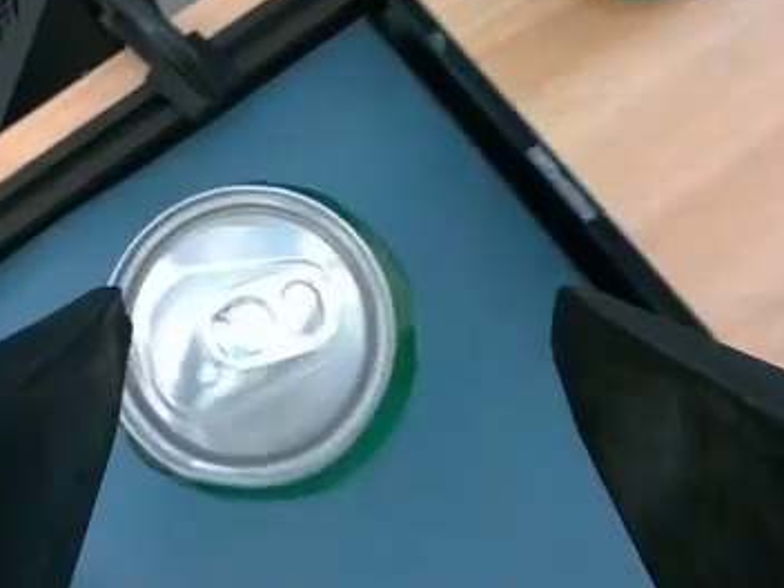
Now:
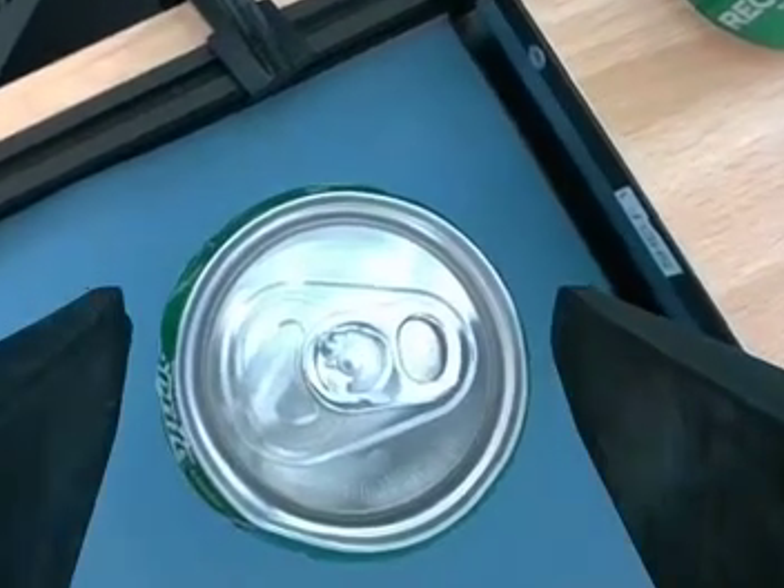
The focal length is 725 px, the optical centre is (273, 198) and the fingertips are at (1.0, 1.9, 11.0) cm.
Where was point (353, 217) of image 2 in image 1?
[234, 208]
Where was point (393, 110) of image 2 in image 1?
[331, 110]
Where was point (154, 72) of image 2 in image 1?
[104, 115]
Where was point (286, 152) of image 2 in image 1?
[236, 165]
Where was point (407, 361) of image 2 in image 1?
[291, 319]
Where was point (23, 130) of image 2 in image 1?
out of view
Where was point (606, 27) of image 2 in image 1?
[496, 4]
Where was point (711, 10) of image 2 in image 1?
out of view
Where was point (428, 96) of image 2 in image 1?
[362, 93]
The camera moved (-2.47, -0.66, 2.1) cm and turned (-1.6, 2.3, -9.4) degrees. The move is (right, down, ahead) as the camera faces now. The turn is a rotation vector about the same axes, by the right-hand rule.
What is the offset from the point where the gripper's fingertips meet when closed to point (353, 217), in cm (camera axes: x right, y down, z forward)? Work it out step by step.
In image 1: (234, 208)
Lens distortion: small
Corrected for the turn = (234, 208) rotated by (1.6, -2.3, 9.4) degrees = (205, 179)
Disparity in x = 205 - 353 = -148 px
Pixels from centre = 205 - 273 = -68 px
Depth = (focal length * move right - pixels from centre * move ahead) / disparity = (725 * (-2.47) - (-68) * 2.1) / (-148) = (-1790.75 - (-142.8)) / (-148) = -1647.95 / (-148) = 11.1 cm
Right of the camera = (x - centre x) * depth / focal length = (353 - 273) * 11.1 / 725 = 1.2 cm
Down from the camera = (y - centre y) * depth / focal length = (217 - 198) * 11.1 / 725 = 0.3 cm
From the fingertips = (right, down, depth) - fingertips = (1.2, 0.3, 11.1) - (1.0, 1.9, 11.0) = (0.2, -1.6, 0.1) cm
Would closing now pinch that exact spot? maybe
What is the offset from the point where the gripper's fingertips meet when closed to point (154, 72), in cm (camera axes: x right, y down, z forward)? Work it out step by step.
In image 1: (104, 115)
Lens distortion: small
Corrected for the turn = (104, 115) rotated by (1.6, -2.3, 9.4) degrees = (90, 64)
Disparity in x = 90 - 154 = -64 px
Pixels from centre = 90 - 273 = -183 px
Depth = (focal length * move right - pixels from centre * move ahead) / disparity = (725 * (-2.47) - (-183) * 2.1) / (-64) = (-1790.75 - (-384.3)) / (-64) = -1406.45 / (-64) = 22.0 cm
Right of the camera = (x - centre x) * depth / focal length = (154 - 273) * 22.0 / 725 = -3.6 cm
Down from the camera = (y - centre y) * depth / focal length = (72 - 198) * 22.0 / 725 = -3.8 cm
From the fingertips = (right, down, depth) - fingertips = (-3.6, -3.8, 22.0) - (1.0, 1.9, 11.0) = (-4.6, -5.7, 11.0) cm
Would closing now pinch that exact spot? no
